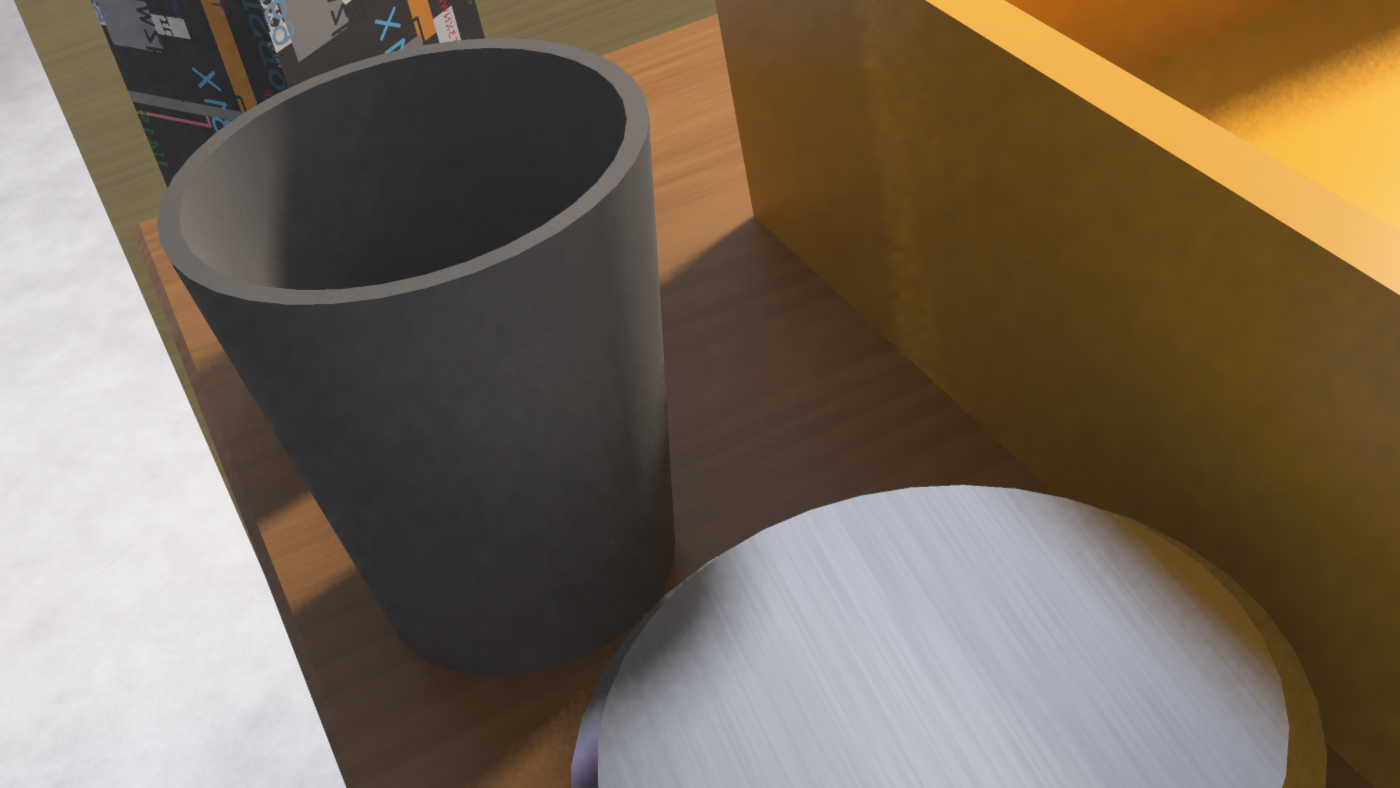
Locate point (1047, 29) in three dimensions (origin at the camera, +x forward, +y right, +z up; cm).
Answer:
(24.1, 4.7, 4.9)

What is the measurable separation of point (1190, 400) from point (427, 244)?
119 mm

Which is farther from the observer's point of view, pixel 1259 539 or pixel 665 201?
pixel 665 201

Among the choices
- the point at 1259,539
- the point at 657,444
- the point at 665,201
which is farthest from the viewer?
the point at 665,201

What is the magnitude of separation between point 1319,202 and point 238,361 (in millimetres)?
135

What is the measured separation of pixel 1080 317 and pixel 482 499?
86 mm

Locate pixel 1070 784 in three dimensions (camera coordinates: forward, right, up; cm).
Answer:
(19.2, 4.0, -4.2)

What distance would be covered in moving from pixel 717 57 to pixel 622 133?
0.17 meters

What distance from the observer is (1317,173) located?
33.1 centimetres

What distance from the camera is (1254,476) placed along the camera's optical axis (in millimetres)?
224

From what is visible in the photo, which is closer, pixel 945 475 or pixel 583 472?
pixel 583 472

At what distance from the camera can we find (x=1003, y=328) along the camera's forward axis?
0.897 feet

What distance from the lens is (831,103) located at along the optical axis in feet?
0.98

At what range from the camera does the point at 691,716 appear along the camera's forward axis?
8.22 inches

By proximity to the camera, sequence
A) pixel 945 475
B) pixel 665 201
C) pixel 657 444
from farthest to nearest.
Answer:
pixel 665 201 → pixel 945 475 → pixel 657 444

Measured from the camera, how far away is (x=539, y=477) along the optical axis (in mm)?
242

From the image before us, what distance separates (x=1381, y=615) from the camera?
0.21 meters

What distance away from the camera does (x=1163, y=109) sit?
8.66 inches

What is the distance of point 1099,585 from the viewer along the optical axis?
0.21 m

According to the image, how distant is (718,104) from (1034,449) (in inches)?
5.72

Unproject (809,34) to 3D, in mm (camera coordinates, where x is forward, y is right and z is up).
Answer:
(297, 18, 59)

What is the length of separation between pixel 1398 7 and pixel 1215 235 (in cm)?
19.4

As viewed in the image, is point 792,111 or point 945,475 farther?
point 792,111
